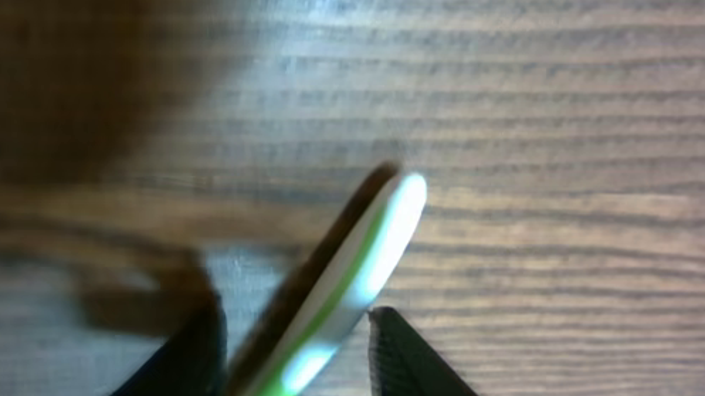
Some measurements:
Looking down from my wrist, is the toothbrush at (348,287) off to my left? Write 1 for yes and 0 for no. 0
